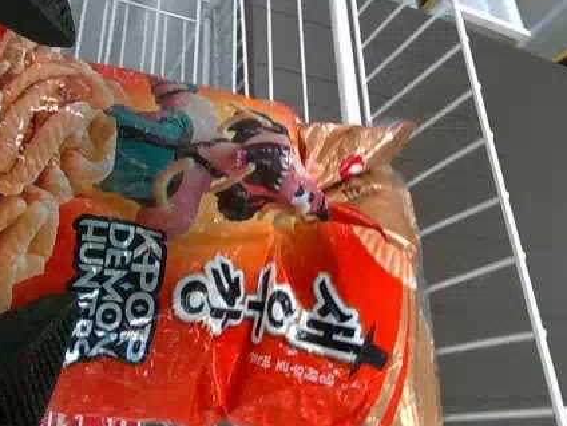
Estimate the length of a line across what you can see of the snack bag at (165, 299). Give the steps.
Physical size ≈ 13.5 cm
Edge pixels: (143, 418), (206, 89)
Size in the image = sqrt((206 - 143)^2 + (418 - 89)^2) = 335 px
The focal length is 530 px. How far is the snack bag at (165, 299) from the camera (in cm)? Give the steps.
Depth = focal length * physical size / size in the image = 530 * 13.5 / 335 = 21.4 cm
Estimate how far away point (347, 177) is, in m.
0.235
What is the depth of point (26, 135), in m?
0.192
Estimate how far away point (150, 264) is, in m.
0.189
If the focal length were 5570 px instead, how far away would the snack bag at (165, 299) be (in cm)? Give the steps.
Depth = focal length * physical size / size in the image = 5570 * 13.5 / 335 = 224.5 cm
